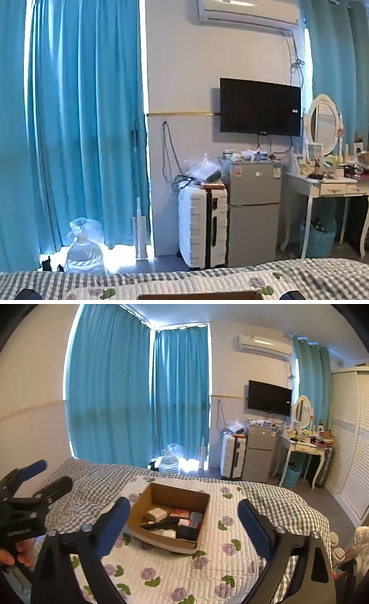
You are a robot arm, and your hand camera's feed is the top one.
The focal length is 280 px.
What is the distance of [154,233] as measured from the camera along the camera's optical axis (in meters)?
2.248

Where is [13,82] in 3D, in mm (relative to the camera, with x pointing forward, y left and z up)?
(1704, 1168, 536)

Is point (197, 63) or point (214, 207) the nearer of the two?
point (214, 207)

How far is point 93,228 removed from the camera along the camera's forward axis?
1.961 meters

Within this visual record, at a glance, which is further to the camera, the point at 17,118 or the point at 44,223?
the point at 44,223

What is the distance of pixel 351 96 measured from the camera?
233.6cm

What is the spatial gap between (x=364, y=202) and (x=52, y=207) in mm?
2679

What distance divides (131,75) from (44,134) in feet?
2.767

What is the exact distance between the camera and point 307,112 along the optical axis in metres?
2.248

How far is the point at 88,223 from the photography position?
1977 mm

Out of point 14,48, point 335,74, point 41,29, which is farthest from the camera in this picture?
point 335,74

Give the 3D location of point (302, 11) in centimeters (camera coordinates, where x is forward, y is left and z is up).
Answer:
(233.4, -112.4, 137.9)

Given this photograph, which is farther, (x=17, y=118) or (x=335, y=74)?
(x=335, y=74)

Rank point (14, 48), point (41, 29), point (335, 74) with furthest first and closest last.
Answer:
point (335, 74), point (41, 29), point (14, 48)

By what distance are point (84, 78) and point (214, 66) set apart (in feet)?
3.401

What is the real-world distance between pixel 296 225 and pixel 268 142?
0.751 meters

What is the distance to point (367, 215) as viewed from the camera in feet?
6.707

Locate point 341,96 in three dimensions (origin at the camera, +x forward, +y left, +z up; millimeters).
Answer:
(2338, -1457, 564)

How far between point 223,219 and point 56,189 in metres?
1.347

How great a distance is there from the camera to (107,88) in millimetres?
2184

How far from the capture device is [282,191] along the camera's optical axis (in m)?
2.238

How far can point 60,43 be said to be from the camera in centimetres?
207.3

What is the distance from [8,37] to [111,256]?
1907 millimetres
